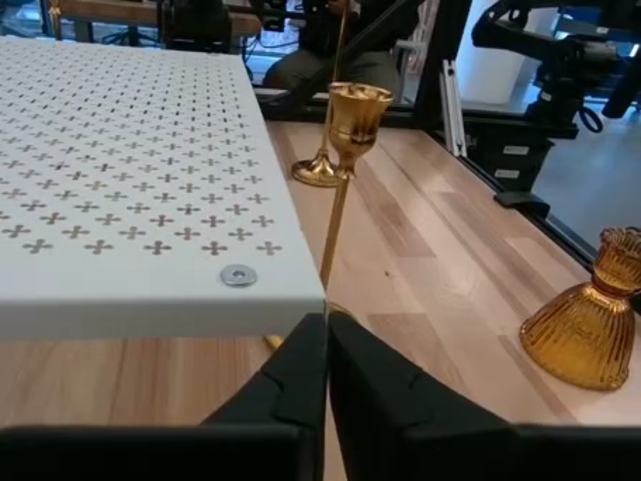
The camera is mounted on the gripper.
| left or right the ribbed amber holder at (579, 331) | right |
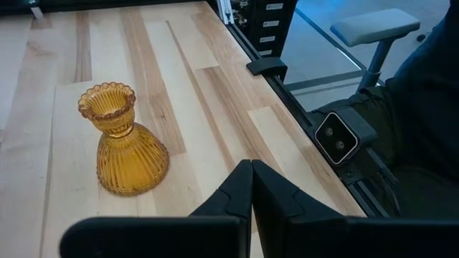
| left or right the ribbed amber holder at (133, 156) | left |
